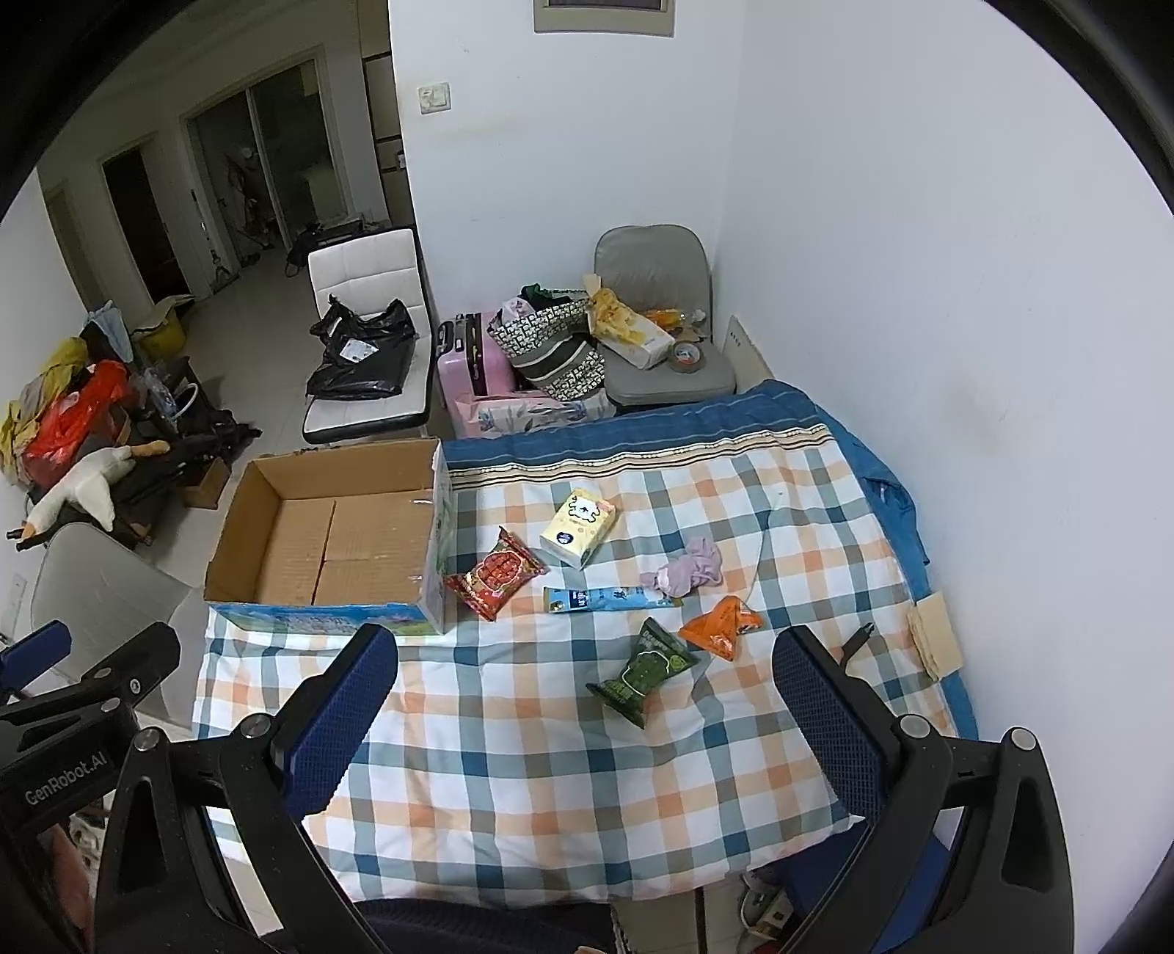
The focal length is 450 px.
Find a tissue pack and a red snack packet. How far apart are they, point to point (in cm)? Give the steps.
Tissue pack: at (580, 527), depth ≈ 61.0 cm
Red snack packet: at (495, 585), depth ≈ 57.8 cm
Gap across the image ≈ 13.4 cm
Depth gap = 61.0 - 57.8 = 3.2 cm
Straight-line distance = √(gap across the image² + depth gap²) = √(13.4² + 3.2²) = 13.8 cm
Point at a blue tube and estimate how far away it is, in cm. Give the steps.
Pixel: (607, 599)
Edge pixels: (544, 600), (675, 599)
Size in pixels = √((675 - 544)² + (600 - 599)²) = 131 px
True size ≈ 17.1 cm
Depth = focal length · true size / size in pixels = 450 · 17.1 / 131 = 58.7 cm
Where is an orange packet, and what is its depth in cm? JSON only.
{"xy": [723, 627], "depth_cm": 52.9}
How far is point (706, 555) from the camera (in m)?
0.59
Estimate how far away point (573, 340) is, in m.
1.36
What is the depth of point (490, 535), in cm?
64.4
